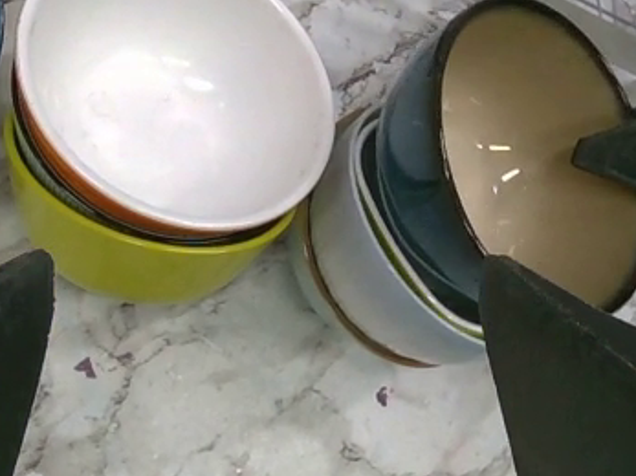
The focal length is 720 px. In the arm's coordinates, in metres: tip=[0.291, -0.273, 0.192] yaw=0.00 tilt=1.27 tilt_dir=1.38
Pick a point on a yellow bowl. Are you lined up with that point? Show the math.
Yellow bowl: at (98, 259)
Going straight down, the gripper lands at: (59, 353)
Offset right in the image: about -0.006 m (measured in the arm's xy plane; from this camera angle, the point appears right of the landing spot)
Offset up in the image: about 0.024 m
Image right, in the arm's axes = (cos(yaw), sin(yaw)) = (cos(0.00), sin(0.00)) = (1.000, 0.000)
Image up, in the arm's axes = (-sin(yaw), cos(yaw)) = (0.000, 1.000)
Move = offset right * image right + offset up * image up = -0.006 * (1.000, 0.000) + 0.024 * (0.000, 1.000) = (-0.006, 0.024) m
Target = tip + move = (0.291, -0.273) + (-0.006, 0.024) = (0.285, -0.249) m
Distance to move = sqrt((-0.006)^2 + 0.024^2) = 0.025 m
Lined up (within 0.02 m)? 0.025 >= 0.02, so no
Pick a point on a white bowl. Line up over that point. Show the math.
White bowl: at (175, 85)
Going straight down, the gripper lands at: (59, 353)
Offset right in the image: about 0.022 m
Offset up in the image: about 0.103 m
Image right, in the arm's axes = (cos(yaw), sin(yaw)) = (cos(0.00), sin(0.00)) = (1.000, 0.000)
Image up, in the arm's axes = (-sin(yaw), cos(yaw)) = (0.000, 1.000)
Move = offset right * image right + offset up * image up = 0.022 * (1.000, 0.000) + 0.103 * (0.000, 1.000) = (0.022, 0.103) m
Target = tip + move = (0.291, -0.273) + (0.022, 0.103) = (0.313, -0.170) m
Distance to move = sqrt(0.022^2 + 0.103^2) = 0.105 m
Lined up already (within 0.02 m)? 0.105 >= 0.02, so no
